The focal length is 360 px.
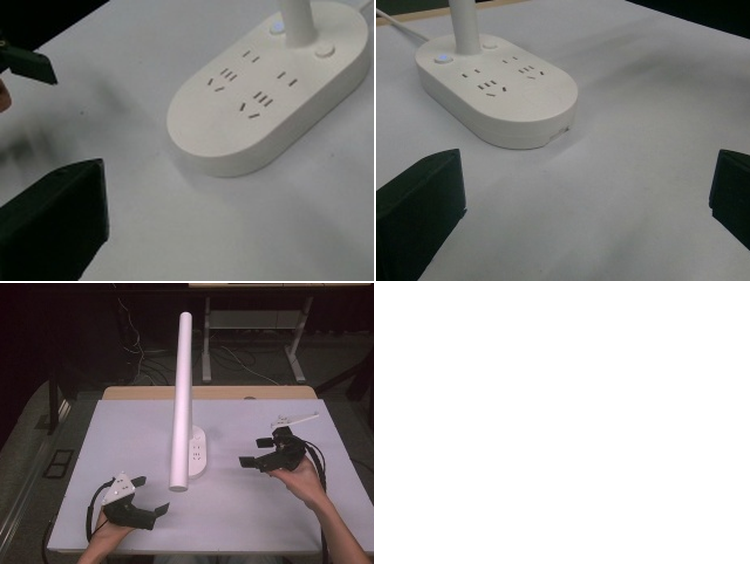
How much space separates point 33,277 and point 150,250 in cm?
19.7

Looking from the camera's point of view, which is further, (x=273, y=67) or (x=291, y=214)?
(x=273, y=67)

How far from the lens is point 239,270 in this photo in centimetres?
22.2

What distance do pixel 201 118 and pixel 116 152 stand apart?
102 mm

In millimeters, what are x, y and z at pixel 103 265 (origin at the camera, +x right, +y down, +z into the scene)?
(-60, 91, 269)

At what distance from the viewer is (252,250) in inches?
8.85

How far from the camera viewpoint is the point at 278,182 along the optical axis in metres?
0.24

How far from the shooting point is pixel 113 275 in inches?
10.26

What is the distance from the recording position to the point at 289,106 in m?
0.24

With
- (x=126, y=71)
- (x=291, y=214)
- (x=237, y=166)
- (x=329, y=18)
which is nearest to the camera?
(x=291, y=214)

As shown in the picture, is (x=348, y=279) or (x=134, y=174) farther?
(x=134, y=174)

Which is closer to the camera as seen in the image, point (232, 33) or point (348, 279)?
point (348, 279)

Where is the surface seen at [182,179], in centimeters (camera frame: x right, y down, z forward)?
(-0.3, 3.0, 28.4)

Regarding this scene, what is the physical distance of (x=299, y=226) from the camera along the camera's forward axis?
22.0 cm

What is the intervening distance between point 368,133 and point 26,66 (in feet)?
0.89

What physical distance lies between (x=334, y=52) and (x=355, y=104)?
41 millimetres

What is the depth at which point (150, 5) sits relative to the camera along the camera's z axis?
471 mm

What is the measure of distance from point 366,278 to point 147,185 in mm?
176

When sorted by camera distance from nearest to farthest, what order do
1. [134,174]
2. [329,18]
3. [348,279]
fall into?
[348,279], [329,18], [134,174]

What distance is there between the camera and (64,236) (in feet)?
0.26

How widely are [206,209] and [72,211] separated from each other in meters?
0.18

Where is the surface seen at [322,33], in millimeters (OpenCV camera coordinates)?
(106, -84, 267)

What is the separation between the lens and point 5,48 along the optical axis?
0.31 meters
